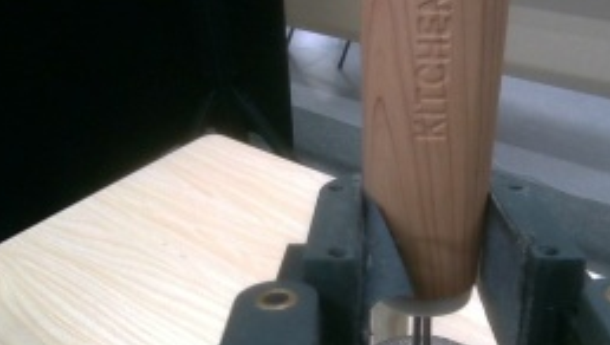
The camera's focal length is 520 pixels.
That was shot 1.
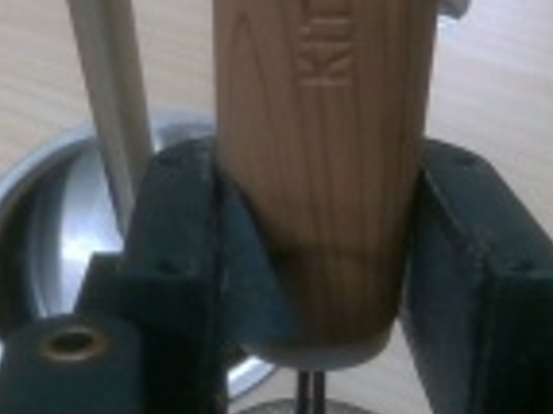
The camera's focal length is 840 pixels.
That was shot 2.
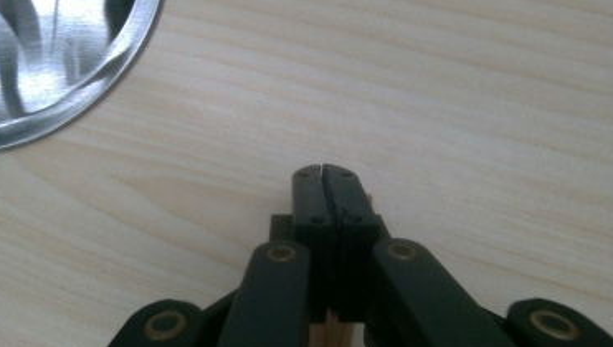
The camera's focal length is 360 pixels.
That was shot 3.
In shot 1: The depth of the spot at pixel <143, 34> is 146.3 centimetres.
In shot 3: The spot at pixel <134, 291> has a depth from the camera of 13.2 centimetres.
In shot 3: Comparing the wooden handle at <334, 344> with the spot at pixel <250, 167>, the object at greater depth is the spot at pixel <250, 167>.
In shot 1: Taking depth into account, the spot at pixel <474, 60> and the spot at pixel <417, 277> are 4.0 centimetres apart.
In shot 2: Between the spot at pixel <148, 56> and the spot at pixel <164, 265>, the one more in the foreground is the spot at pixel <164, 265>.
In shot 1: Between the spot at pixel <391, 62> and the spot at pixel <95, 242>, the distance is 57.1 centimetres.
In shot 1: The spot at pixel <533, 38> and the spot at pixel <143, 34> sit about 117.7 centimetres from each other.
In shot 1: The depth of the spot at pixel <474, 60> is 8.0 centimetres.
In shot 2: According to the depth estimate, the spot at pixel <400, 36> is 8.5 centimetres from the camera.
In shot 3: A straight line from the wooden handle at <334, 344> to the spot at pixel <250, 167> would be 7.0 centimetres long.
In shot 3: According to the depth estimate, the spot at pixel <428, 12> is 14.9 centimetres from the camera.
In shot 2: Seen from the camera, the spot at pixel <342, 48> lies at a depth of 8.4 centimetres.
